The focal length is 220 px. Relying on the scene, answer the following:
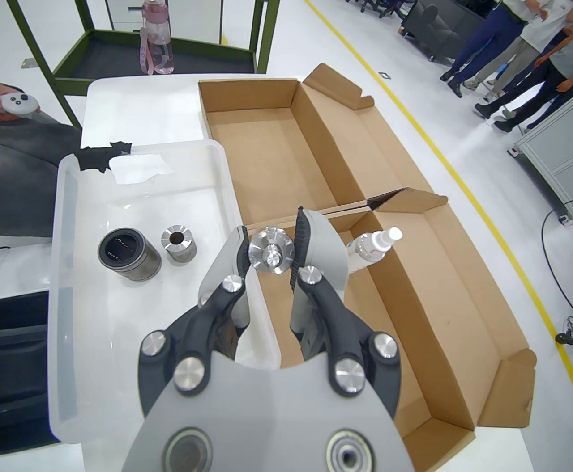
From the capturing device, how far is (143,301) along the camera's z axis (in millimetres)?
287

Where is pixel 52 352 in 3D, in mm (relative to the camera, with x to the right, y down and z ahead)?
(-198, 110, 170)

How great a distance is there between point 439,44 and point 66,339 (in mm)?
3936

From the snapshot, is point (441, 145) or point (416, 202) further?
point (441, 145)

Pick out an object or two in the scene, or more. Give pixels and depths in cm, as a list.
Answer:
- silver stepped disc (271, 255): 11.0 cm

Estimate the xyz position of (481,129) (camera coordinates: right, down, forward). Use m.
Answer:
(2.164, -1.046, 2.090)

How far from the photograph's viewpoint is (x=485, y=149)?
191.7cm

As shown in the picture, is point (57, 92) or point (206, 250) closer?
point (206, 250)

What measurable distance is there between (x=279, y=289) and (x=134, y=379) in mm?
211

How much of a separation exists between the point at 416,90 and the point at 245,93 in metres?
2.466

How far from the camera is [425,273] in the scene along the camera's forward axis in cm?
32.8

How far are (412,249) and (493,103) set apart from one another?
3.096 metres

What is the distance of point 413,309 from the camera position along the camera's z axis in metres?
0.295

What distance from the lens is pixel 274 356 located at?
202 millimetres

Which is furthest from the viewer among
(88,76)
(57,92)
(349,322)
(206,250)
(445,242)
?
(88,76)

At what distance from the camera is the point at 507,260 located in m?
1.321

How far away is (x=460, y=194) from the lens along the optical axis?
149.0 cm

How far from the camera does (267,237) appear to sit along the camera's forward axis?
0.367ft
